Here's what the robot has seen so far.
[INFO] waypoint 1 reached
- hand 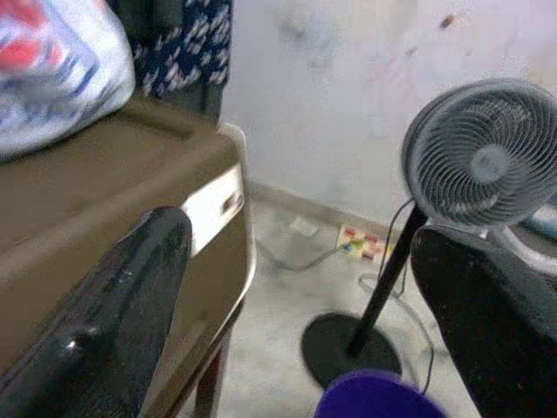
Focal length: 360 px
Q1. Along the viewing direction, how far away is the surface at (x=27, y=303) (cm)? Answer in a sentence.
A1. I'd say 18.2 centimeters.

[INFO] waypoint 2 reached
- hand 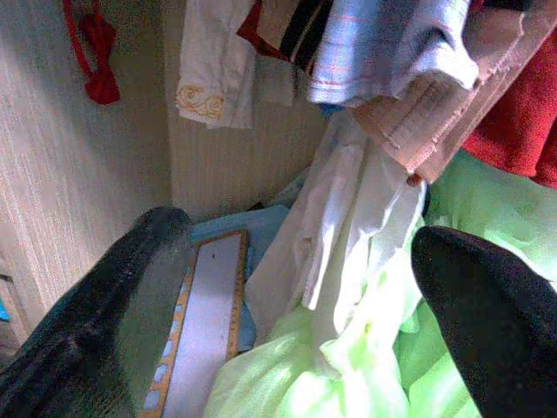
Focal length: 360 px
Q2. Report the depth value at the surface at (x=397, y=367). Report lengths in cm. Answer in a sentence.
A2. Its depth is about 36.9 centimeters.

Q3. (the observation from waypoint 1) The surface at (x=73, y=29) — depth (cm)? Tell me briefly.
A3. Roughly 29.0 centimeters.

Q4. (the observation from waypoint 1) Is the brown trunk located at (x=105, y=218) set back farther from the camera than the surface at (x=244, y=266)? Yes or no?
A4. no

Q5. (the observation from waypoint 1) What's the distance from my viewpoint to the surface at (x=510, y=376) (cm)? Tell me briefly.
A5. 6.4 centimeters or so.

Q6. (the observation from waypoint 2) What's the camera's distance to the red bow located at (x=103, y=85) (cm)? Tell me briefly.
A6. Approximately 44.0 centimeters.

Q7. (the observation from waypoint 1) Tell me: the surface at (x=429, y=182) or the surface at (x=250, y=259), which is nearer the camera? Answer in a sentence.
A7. That's the surface at (x=250, y=259).

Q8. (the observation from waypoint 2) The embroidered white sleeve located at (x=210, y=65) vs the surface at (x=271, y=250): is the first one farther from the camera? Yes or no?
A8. no

